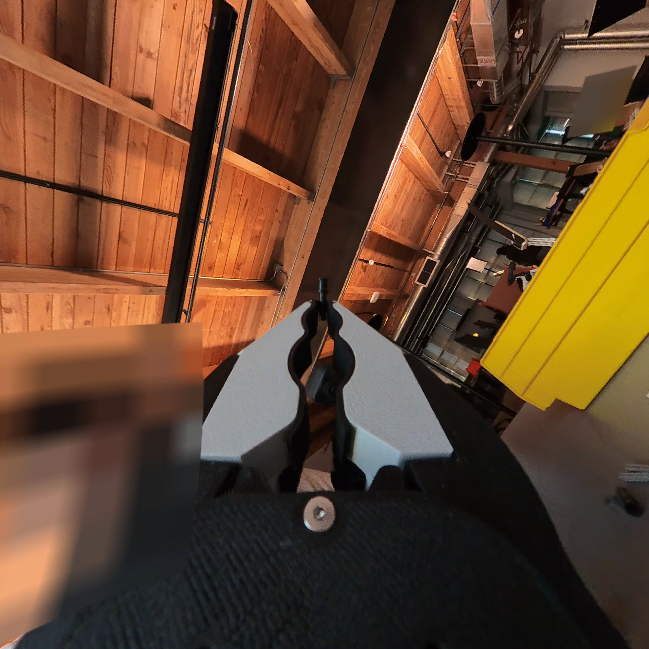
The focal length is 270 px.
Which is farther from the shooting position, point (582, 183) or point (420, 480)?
point (582, 183)

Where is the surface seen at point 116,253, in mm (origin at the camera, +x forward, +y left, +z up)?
(2270, 1734, 596)

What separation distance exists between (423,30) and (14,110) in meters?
3.15

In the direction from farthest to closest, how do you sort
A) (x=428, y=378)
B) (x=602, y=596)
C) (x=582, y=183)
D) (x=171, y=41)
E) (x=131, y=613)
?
(x=582, y=183), (x=171, y=41), (x=602, y=596), (x=428, y=378), (x=131, y=613)

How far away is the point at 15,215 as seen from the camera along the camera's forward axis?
175.6cm

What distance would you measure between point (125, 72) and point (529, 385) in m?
2.79

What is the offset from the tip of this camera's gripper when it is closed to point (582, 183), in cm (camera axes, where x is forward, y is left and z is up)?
(361.7, -357.0, 193.6)

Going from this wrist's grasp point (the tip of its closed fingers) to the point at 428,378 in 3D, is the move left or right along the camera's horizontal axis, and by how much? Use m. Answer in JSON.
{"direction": "right", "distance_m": 0.034}

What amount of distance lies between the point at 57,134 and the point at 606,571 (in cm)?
277.6

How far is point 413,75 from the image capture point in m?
2.54

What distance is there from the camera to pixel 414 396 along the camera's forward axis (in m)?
0.08

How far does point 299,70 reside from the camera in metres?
2.69

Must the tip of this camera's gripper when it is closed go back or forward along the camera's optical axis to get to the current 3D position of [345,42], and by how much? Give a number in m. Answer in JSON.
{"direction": "forward", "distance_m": 2.710}

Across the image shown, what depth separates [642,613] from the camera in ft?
0.39

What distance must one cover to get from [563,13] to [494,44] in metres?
2.56

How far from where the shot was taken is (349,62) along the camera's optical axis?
2858 millimetres

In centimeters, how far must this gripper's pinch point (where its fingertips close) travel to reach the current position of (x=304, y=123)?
361.0

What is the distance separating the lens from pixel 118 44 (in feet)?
5.71

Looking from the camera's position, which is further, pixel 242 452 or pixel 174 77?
pixel 174 77

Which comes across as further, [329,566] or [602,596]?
[602,596]

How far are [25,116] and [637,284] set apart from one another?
2.73 metres

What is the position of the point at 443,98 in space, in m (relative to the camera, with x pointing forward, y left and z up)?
(4.828, -2.107, 4.001)

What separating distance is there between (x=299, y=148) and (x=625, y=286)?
3.52 m

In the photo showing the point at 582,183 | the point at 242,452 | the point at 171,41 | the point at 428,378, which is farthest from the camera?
the point at 582,183

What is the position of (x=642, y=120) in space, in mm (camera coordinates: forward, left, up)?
(261, -305, 196)

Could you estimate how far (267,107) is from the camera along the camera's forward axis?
8.605 ft

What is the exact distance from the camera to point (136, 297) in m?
2.55
